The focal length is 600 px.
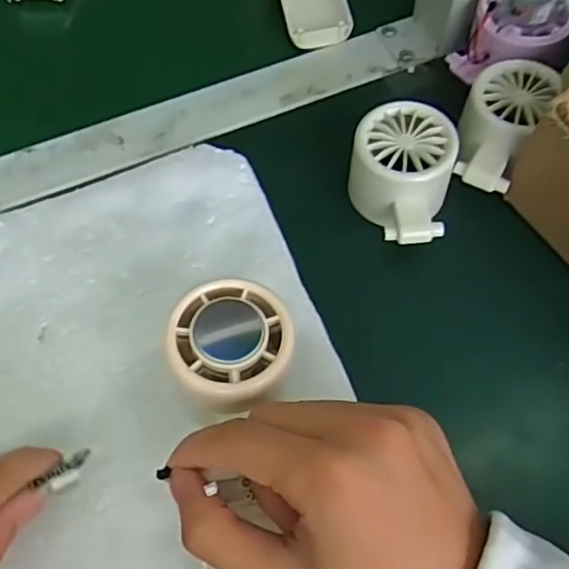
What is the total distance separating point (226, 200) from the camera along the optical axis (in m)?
0.35

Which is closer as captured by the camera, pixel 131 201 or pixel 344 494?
pixel 344 494

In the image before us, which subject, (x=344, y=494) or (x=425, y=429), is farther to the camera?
(x=425, y=429)

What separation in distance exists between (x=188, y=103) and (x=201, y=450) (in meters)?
0.24

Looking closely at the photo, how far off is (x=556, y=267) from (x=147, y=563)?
0.26m

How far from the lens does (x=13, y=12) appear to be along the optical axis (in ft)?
1.50

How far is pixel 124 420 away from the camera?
29.0 centimetres

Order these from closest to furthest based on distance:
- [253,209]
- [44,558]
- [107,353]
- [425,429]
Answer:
1. [425,429]
2. [44,558]
3. [107,353]
4. [253,209]

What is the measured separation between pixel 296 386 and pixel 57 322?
0.432 ft

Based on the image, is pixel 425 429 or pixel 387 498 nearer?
pixel 387 498

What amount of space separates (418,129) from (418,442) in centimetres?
18.0

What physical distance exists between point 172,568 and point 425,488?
0.12 m

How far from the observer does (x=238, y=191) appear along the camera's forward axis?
34.9cm

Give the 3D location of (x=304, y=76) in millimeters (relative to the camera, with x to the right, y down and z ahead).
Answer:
(13, -137, 399)

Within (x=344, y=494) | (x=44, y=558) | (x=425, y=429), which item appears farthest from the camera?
(x=44, y=558)

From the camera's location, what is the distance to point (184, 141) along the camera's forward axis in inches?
15.05

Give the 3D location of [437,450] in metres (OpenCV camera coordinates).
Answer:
(0.057, 0.062, 0.225)

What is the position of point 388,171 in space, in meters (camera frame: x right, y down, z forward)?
(0.055, -0.059, 0.318)

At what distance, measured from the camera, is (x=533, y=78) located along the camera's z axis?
0.34m

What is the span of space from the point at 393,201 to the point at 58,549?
0.23m

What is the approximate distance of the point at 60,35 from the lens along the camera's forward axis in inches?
18.24

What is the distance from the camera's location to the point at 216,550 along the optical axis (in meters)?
0.21

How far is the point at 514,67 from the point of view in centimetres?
34.0
